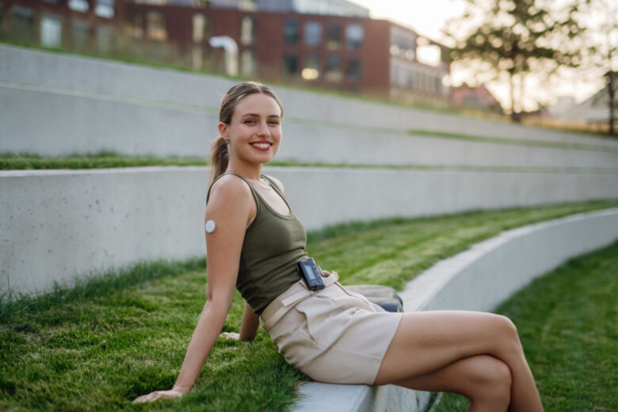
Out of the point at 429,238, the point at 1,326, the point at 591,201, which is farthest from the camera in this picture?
the point at 591,201

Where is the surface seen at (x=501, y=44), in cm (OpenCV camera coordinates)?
(813, -680, 2430)

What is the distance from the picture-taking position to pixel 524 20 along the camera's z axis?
23453mm

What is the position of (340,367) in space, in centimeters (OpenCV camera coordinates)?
(13, 68, 243)

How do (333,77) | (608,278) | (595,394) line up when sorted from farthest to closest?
(333,77) > (608,278) > (595,394)

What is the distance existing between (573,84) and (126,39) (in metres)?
19.3

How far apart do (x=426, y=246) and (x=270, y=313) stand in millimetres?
4218

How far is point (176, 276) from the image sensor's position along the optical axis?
488 cm

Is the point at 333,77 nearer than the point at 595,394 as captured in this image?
No

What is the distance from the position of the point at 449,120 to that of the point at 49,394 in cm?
1475

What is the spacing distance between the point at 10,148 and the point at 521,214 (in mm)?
8407

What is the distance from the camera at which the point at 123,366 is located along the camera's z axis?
2.82 meters

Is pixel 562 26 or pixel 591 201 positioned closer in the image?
pixel 591 201

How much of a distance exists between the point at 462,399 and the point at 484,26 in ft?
76.5

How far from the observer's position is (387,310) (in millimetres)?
2883

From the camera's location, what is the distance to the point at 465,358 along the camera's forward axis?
243 centimetres

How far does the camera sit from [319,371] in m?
2.48

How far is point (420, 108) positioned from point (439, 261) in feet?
36.9

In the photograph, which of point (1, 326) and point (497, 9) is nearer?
point (1, 326)

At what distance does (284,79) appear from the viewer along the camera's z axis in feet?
49.8

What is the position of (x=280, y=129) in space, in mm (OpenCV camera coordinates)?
(-138, -364, 2742)

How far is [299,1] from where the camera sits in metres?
44.0

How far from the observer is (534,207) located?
12.6m
